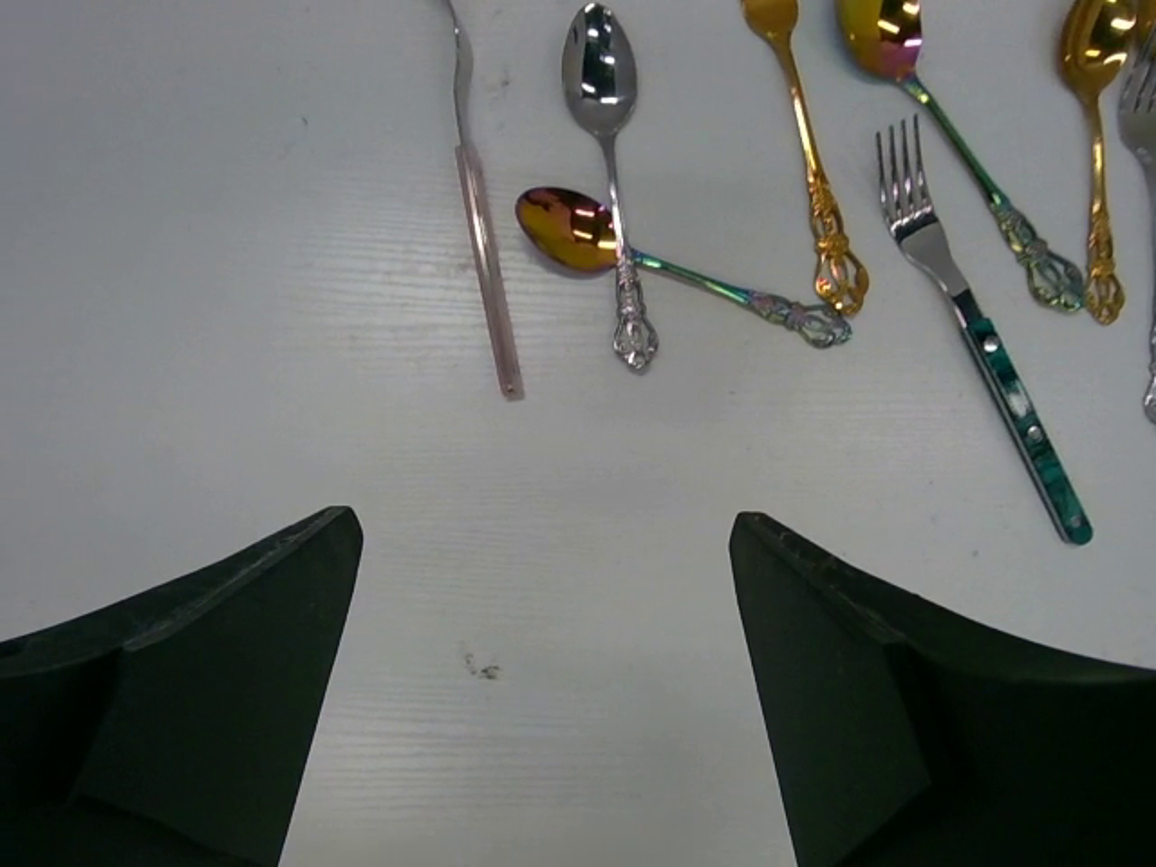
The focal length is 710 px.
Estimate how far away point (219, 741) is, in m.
0.093
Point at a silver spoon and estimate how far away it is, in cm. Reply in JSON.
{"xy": [600, 73], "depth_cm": 31.4}
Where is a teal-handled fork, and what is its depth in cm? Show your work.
Pixel: (905, 197)
Endpoints: (887, 136), (1040, 495)
Span in pixels = √((1040 - 887)² + (495 - 136)²) = 390 px
Actual span ≈ 18.5 cm
Depth = focal length · actual span / span in pixels = 710 · 18.5 / 390 = 33.7 cm
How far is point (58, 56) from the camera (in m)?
0.321
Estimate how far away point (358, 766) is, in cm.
31.3
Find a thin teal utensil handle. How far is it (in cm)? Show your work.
Pixel: (981, 335)
Endpoints: (962, 296), (1082, 543)
Span in pixels = √((1082 - 962)² + (543 - 296)²) = 275 px
Actual span ≈ 12.7 cm
Depth = focal length · actual span / span in pixels = 710 · 12.7 / 275 = 32.8 cm
